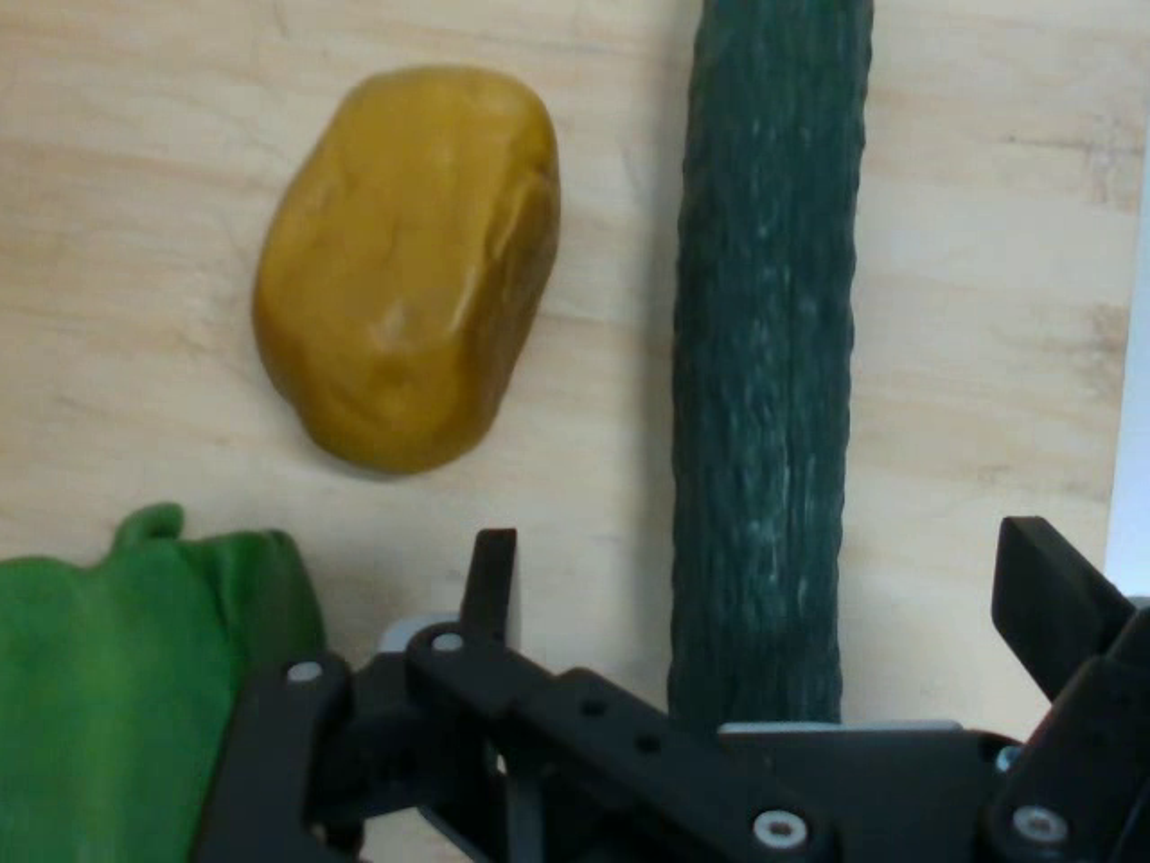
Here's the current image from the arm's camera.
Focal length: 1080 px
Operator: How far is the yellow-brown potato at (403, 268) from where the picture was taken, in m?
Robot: Approximately 0.223 meters.
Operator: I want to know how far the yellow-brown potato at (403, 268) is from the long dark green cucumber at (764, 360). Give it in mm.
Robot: About 77 millimeters apart.
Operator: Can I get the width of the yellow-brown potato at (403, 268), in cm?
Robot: About 6.1 centimeters across.
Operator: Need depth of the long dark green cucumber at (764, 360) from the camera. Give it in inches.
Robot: Maybe 8.9 inches.
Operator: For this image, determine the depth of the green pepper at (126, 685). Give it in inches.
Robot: 7.7 inches, roughly.
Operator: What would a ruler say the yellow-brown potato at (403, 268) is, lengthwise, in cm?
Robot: That's around 9.0 centimeters.
